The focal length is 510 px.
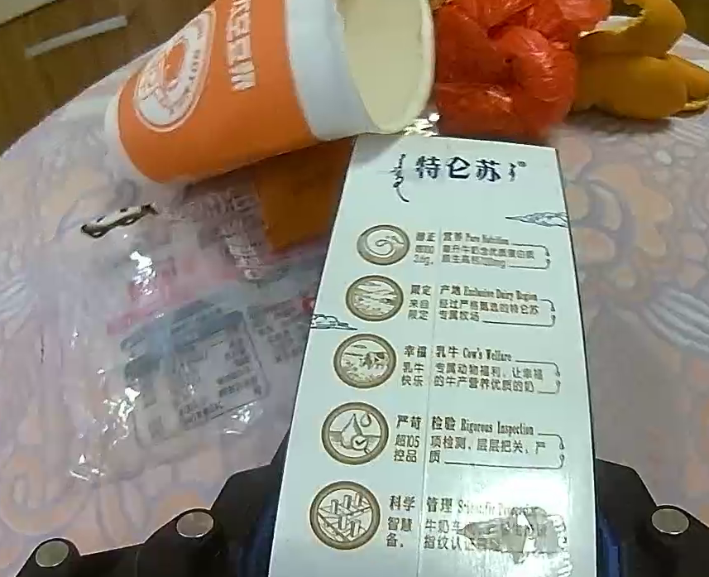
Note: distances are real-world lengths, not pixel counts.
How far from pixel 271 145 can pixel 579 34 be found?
0.130 meters

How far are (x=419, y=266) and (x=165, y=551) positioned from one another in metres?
0.073

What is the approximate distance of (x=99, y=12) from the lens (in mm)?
398

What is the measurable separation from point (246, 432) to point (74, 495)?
0.193 feet

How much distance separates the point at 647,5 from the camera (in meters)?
0.162

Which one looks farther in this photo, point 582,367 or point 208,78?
point 208,78

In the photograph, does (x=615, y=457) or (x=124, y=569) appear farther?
(x=615, y=457)

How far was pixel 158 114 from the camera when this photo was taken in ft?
0.507

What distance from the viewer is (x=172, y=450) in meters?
0.131

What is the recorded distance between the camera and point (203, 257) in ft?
0.577

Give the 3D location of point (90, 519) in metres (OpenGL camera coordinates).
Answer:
(-0.077, -0.063, -0.120)

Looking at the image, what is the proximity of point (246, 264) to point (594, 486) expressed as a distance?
12.9 cm

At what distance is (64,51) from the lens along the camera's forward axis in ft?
1.414

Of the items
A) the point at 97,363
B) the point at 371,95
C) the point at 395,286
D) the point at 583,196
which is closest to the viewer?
the point at 395,286

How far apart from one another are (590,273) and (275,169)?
0.115 meters

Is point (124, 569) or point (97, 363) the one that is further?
point (97, 363)

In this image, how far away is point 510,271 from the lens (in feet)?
0.335

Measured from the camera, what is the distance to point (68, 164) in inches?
9.46

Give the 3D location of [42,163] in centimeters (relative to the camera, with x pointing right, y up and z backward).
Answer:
(-18.3, 7.1, -24.8)

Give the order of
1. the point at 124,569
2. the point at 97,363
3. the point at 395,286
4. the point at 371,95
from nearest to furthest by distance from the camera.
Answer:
the point at 124,569
the point at 395,286
the point at 371,95
the point at 97,363

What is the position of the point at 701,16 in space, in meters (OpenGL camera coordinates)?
(0.291, 0.244, -0.321)

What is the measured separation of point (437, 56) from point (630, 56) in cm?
8.4

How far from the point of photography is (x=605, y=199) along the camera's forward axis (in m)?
0.175
